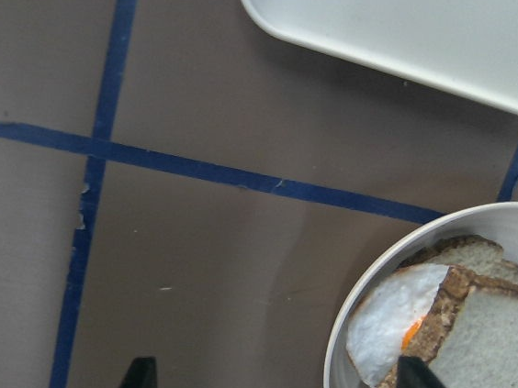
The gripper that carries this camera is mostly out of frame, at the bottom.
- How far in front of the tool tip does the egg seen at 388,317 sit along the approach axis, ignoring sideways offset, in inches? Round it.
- 3 in
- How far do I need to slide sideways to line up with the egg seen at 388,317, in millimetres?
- right by 67 mm
